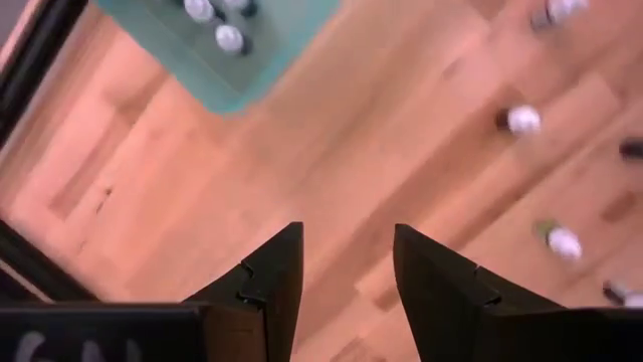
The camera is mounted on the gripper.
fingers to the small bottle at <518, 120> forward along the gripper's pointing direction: 6 in
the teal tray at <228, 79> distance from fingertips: 9 in
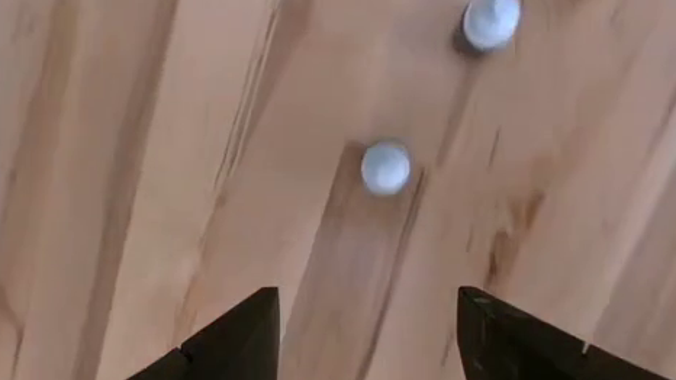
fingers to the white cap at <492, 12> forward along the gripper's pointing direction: 3 in
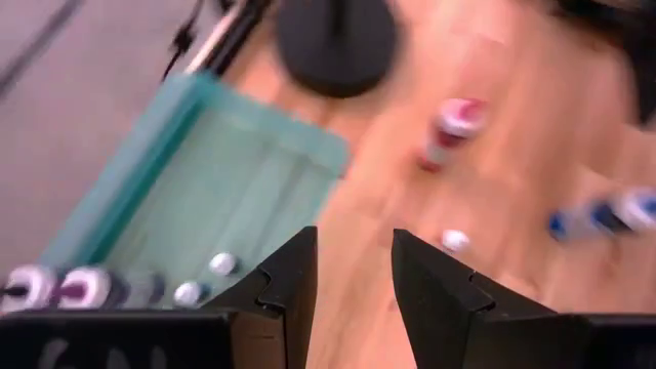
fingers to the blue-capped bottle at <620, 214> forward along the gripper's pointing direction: 6 in
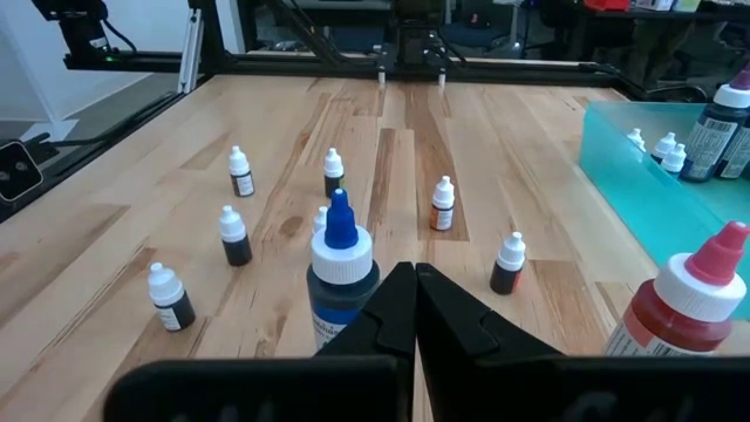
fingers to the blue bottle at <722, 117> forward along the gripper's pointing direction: 11 in
